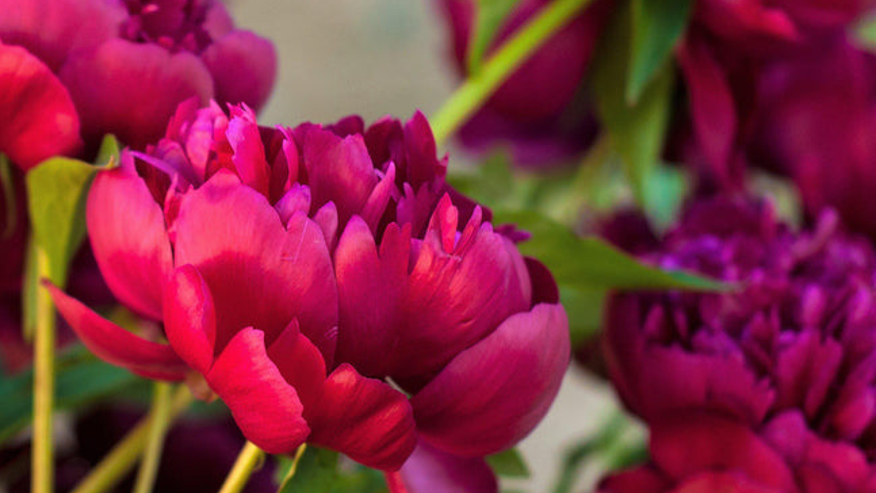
Between the magenta peony flower at (333,302) and the green stem at (39,462), the lens is nearest to the magenta peony flower.
Comparing how far pixel (229,146) and pixel (830,447) are from the camera, the nearer is pixel (229,146).
The picture puts pixel (800,393) at a depth of 52.3 centimetres.
In this image, the depth of pixel (845,282) is roughly 54.7 centimetres.
Pixel (830,447) and the green stem at (39,462) sit about 20.1 centimetres from each other.
